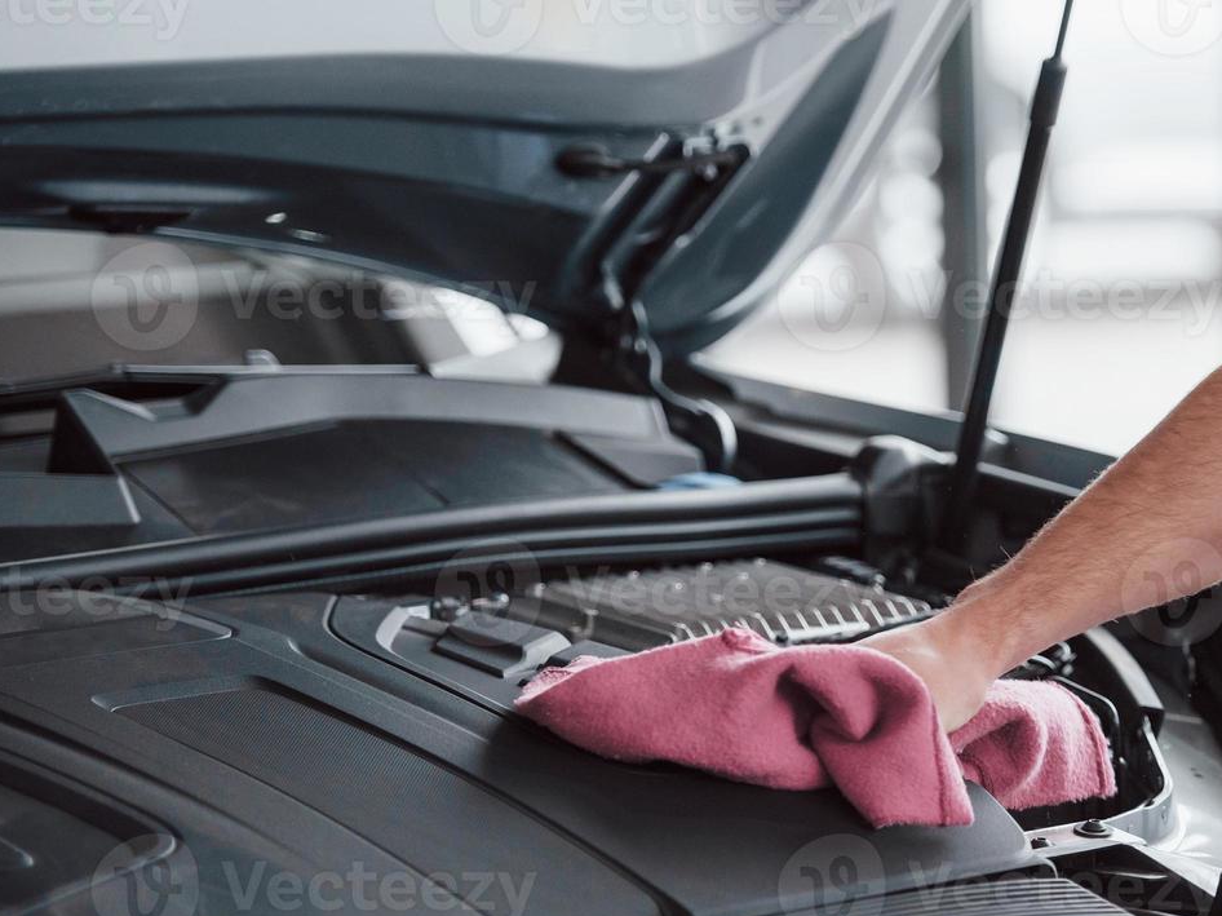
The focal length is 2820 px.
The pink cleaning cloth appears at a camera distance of 1.4 m.
